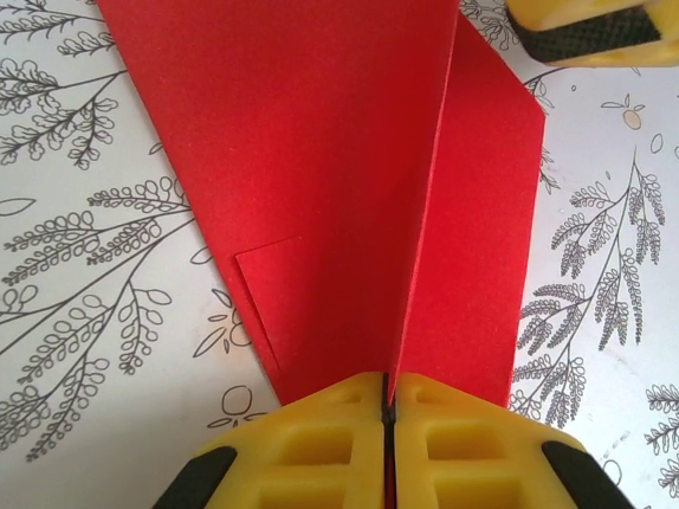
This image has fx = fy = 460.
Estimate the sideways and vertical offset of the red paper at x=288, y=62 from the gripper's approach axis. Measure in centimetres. You'd move 2.6 centimetres left and 5.8 centimetres up.
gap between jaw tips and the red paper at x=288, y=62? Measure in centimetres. 8.6 centimetres from the fingertips.
